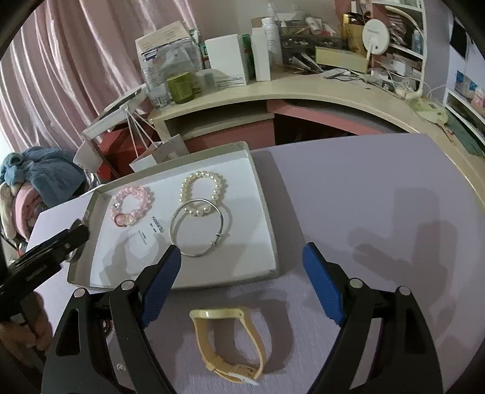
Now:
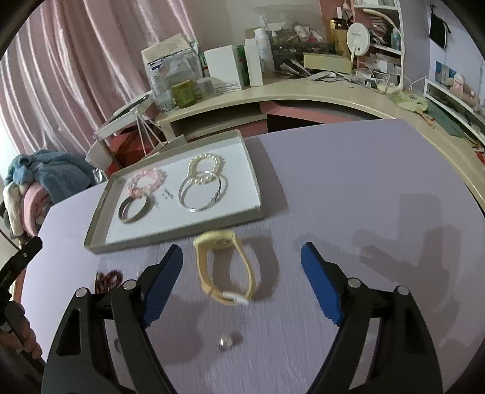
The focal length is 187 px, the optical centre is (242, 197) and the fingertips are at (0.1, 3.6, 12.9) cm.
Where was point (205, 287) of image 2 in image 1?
[208, 365]
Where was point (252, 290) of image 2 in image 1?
[263, 369]
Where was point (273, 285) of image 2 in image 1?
[286, 359]
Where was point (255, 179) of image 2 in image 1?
[268, 222]
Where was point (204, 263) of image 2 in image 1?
[205, 337]
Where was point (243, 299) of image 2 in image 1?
[252, 380]
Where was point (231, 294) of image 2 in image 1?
[238, 375]
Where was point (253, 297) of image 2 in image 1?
[263, 373]
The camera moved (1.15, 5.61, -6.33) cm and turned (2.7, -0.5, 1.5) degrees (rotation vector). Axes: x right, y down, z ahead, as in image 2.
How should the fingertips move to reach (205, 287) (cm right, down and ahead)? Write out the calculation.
Match in image 1: (208, 365)
Lens distortion: too large to triangulate
Depth ~ 16.1 cm
Right of the camera ~ -3.5 cm
Down from the camera ~ 8.6 cm
Offset = (right, down, depth) - fingertips = (-3.5, 8.6, 16.1) - (0.1, 3.6, 12.9) = (-3.6, 5.0, 3.2) cm
Would the fingertips close on that exact spot? no
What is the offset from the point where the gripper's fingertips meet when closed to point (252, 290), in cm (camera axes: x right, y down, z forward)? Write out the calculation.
Match in image 1: (263, 369)
Lens distortion: too large to triangulate
Depth ~ 15.8 cm
Right of the camera ~ 1.0 cm
Down from the camera ~ 8.7 cm
Offset = (right, down, depth) - fingertips = (1.0, 8.7, 15.8) - (0.1, 3.6, 12.9) = (0.9, 5.1, 2.9) cm
Would the fingertips close on that exact spot? no
